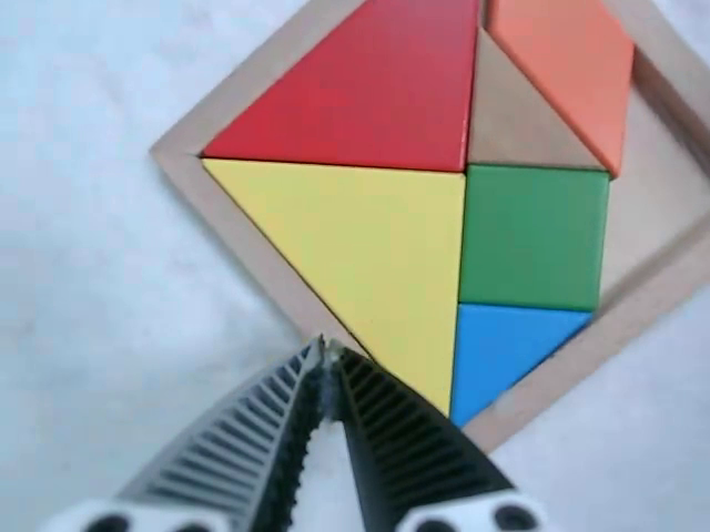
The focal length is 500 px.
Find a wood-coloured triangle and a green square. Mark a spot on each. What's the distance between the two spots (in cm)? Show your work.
Wood-coloured triangle: pixel (516, 128), depth ≈ 11.7 cm
Green square: pixel (534, 221), depth ≈ 11.8 cm
Difference in the image plane ≈ 2.2 cm
Depth difference = 11.8 - 11.7 = 0.1 cm
Distance = √(difference in the image plane² + depth difference²) = √(2.2² + 0.1²) = 2.2 cm
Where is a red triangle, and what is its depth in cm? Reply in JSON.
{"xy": [378, 96], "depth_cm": 11.9}
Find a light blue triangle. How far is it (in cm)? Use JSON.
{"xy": [501, 340], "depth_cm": 12.0}
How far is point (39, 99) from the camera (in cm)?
13.2
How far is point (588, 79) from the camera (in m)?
0.116
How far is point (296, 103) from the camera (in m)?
0.121
